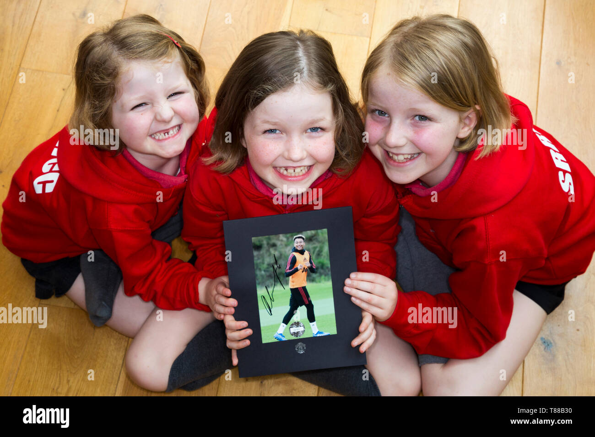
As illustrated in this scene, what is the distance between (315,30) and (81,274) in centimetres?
98

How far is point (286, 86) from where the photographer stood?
3.28 ft

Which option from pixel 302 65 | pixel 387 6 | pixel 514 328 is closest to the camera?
pixel 302 65

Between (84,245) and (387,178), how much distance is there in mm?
727

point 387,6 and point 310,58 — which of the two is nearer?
point 310,58

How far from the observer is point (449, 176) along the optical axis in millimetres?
1145

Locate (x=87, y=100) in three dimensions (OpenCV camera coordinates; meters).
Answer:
(-0.44, -0.25, 1.14)

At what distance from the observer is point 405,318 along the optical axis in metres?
1.22

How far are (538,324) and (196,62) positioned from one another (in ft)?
3.31

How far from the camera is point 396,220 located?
52.0 inches

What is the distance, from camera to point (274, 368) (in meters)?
1.21

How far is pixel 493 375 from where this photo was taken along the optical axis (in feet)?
4.18

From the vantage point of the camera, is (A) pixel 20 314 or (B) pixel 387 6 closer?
(A) pixel 20 314

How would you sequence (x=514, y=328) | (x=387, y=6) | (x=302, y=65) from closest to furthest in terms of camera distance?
(x=302, y=65)
(x=514, y=328)
(x=387, y=6)

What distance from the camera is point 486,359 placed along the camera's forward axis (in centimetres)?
128

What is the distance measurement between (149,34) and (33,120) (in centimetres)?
68

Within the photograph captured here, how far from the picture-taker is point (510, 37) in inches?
65.4

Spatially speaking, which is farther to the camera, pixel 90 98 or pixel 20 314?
pixel 20 314

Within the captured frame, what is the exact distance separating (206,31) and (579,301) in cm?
132

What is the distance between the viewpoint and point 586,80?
63.3 inches

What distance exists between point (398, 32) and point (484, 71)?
0.59ft

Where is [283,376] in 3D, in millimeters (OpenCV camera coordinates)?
(-35, 400, 1388)

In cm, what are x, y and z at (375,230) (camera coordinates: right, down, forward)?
(19, 3, 130)
